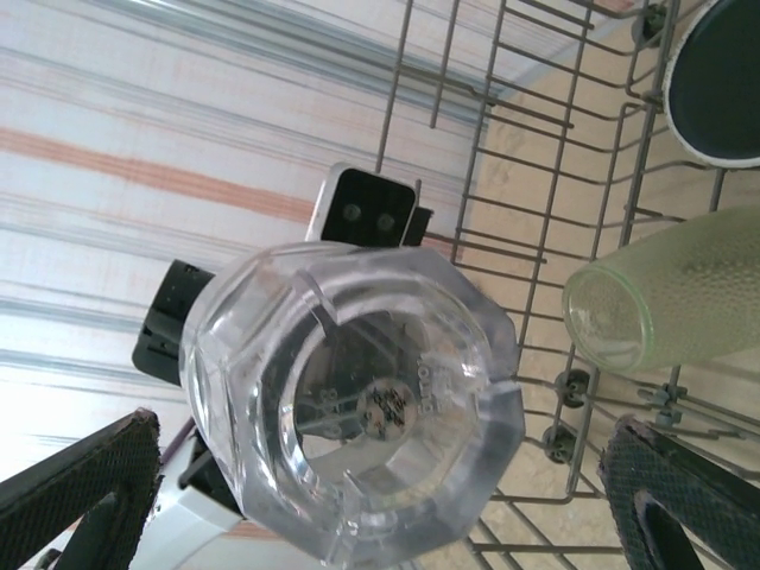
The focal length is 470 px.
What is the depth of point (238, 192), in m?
0.720
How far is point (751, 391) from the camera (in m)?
0.297
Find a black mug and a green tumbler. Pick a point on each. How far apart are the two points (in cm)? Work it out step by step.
Black mug: pixel (719, 77), depth: about 20.1 cm
Green tumbler: pixel (653, 303), depth: about 21.3 cm
Offset across the image: about 10.1 cm
Depth offset = 21.3 - 20.1 = 1.2 cm
Total distance = sqrt(offset across the image^2 + depth offset^2) = sqrt(10.1^2 + 1.2^2) = 10.2 cm
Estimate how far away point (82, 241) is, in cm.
66.9
